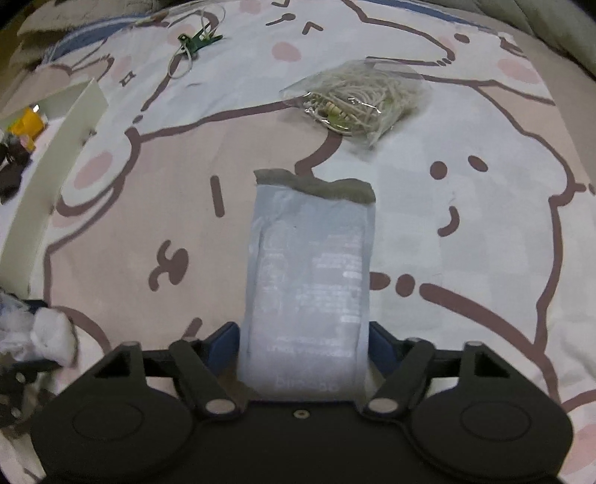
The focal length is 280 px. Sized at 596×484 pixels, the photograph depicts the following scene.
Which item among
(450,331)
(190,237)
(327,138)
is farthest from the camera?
(327,138)

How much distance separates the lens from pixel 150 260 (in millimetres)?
173

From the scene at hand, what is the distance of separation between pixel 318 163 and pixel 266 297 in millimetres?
113

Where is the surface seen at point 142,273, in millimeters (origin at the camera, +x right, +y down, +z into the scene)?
(-112, 10, 171)

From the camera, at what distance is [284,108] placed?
215 mm

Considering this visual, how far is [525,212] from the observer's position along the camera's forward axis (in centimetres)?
17.6

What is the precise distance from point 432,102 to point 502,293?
184 mm

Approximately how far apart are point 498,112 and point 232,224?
0.292 m

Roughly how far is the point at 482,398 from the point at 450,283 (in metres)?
0.123

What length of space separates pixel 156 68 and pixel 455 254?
1.260ft

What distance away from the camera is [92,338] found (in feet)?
0.510

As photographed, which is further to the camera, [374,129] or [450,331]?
[374,129]

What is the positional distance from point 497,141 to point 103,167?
380 mm

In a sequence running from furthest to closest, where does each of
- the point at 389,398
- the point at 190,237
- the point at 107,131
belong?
1. the point at 107,131
2. the point at 190,237
3. the point at 389,398

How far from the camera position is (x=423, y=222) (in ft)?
0.578

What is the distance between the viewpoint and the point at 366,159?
0.638ft

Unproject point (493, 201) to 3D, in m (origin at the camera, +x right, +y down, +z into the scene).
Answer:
(0.151, -0.045, 0.180)

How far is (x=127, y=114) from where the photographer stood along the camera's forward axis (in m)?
0.232

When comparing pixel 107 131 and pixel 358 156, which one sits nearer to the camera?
pixel 358 156

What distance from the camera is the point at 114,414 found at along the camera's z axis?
1.75 inches

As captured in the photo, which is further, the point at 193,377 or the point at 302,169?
the point at 302,169

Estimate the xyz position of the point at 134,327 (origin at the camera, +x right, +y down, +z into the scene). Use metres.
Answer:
(-0.115, 0.047, 0.159)

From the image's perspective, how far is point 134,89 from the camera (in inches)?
9.72
